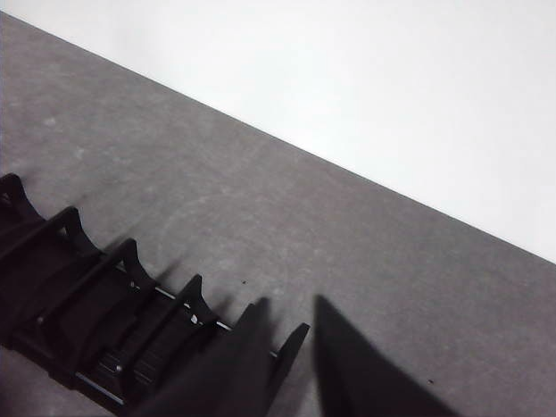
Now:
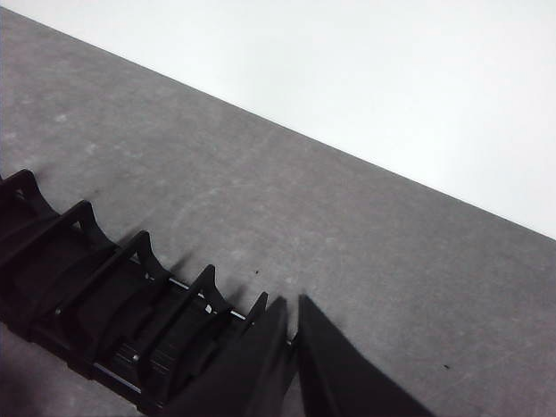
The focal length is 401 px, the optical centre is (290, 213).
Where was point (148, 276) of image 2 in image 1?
[134, 284]
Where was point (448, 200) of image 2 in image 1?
[435, 214]
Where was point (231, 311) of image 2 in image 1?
[217, 322]
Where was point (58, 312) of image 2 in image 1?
[40, 319]
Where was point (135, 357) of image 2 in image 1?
[118, 367]
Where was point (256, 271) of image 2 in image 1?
[243, 282]
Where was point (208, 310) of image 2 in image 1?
[194, 320]
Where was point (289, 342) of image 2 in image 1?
[274, 354]
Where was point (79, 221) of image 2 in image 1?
[65, 227]
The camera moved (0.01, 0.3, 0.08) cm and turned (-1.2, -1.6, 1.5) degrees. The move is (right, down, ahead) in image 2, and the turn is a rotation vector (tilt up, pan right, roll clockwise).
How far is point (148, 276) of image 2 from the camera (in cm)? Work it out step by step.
Match in image 1: (134, 284)
Lens distortion: small
Corrected for the turn = (134, 284) rotated by (1.2, 1.6, -1.5) degrees = (149, 279)
Shift in y = 279 - 276 = 3 px, too small to triangulate
Estimated depth ≈ 40.0 cm
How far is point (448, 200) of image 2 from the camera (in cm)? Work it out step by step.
Match in image 1: (435, 214)
Lens distortion: small
Corrected for the turn = (435, 214) rotated by (1.2, 1.6, -1.5) degrees = (448, 202)
Shift in y = 202 - 200 = 2 px, too small to triangulate
Estimated depth ≈ 62.0 cm
